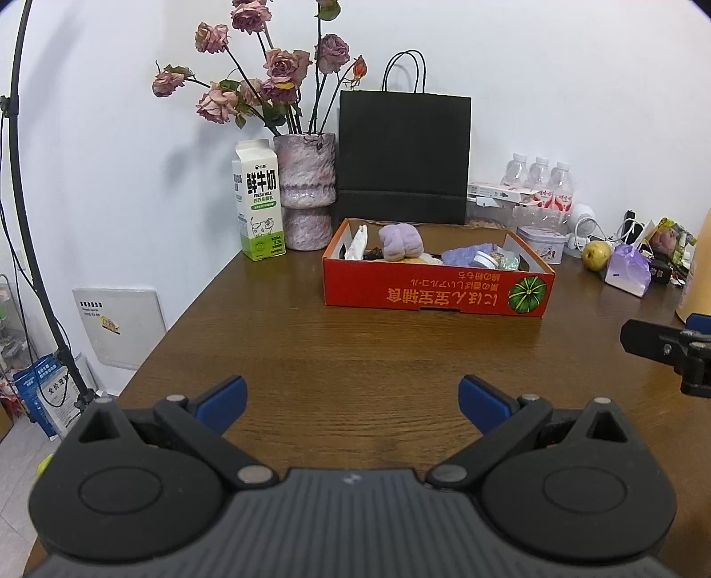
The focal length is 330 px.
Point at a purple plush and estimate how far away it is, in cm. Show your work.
Location: (401, 239)
Endpoints: (382, 244), (420, 237)
Size in the image = √((420 - 382)² + (244 - 237)²) = 39 px
Real size ≈ 5.3 cm
Distance from the camera = focal length × real size / size in the image = 330 × 5.3 / 39 = 44.8 cm
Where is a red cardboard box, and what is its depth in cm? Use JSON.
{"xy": [351, 283], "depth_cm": 44.3}
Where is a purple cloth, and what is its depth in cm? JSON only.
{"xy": [462, 254], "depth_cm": 52.9}
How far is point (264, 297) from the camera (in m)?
0.493
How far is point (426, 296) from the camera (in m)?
0.439
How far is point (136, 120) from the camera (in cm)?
64.3
